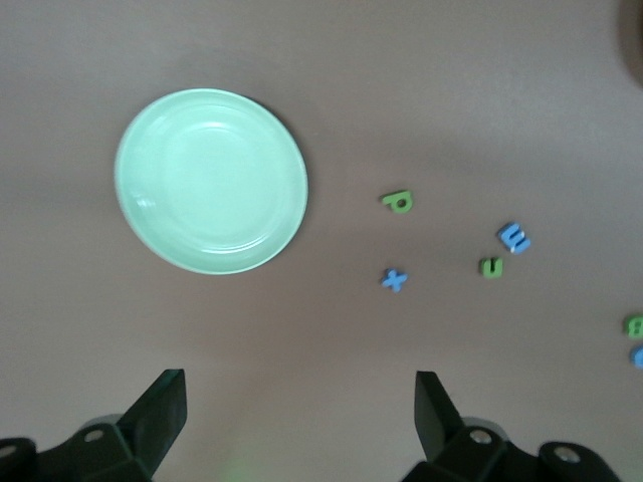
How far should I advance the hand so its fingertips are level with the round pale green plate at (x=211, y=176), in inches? 10.9in.
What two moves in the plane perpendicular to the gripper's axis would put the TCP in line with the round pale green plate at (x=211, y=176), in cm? Left by 11.6cm / up by 11.5cm.
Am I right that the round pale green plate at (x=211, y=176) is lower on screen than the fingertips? No.
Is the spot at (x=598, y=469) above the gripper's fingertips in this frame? No.
